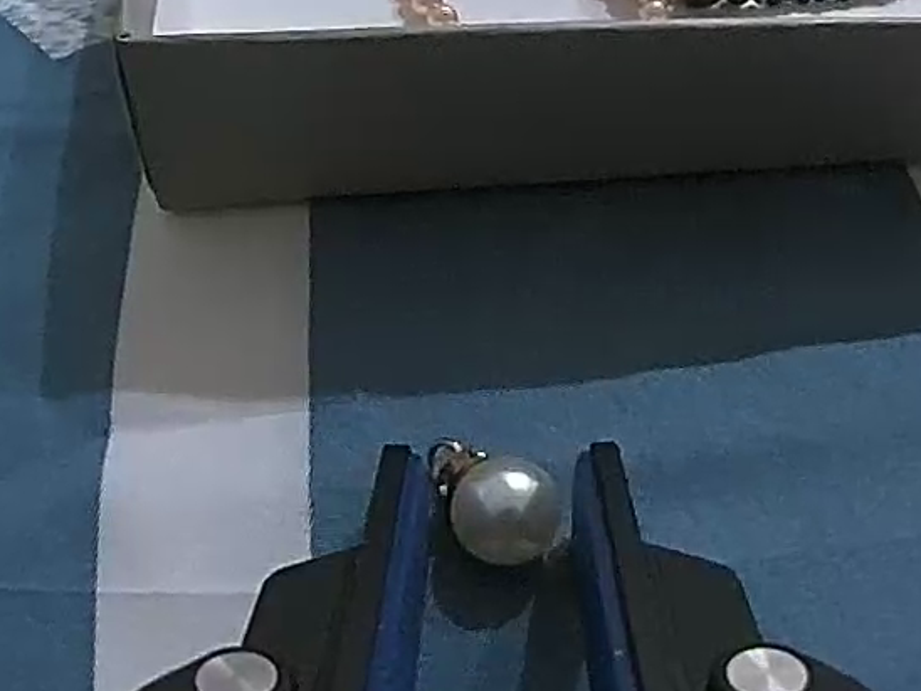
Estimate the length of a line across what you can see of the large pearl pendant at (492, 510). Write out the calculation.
Physical size ≈ 1.3 cm
Edge pixels: (480, 561), (507, 455)
Apparent size = √((507 - 480)² + (561 - 455)²) = 109 px
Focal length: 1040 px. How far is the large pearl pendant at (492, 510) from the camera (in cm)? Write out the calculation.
Distance from the camera = focal length · physical size / apparent size = 1040 · 1.3 / 109 = 12.4 cm
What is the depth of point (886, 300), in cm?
15.2
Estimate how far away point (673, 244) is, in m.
0.157
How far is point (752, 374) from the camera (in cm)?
14.3
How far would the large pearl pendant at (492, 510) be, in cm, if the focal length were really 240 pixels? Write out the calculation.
Distance from the camera = focal length · physical size / apparent size = 240 · 1.3 / 109 = 2.9 cm
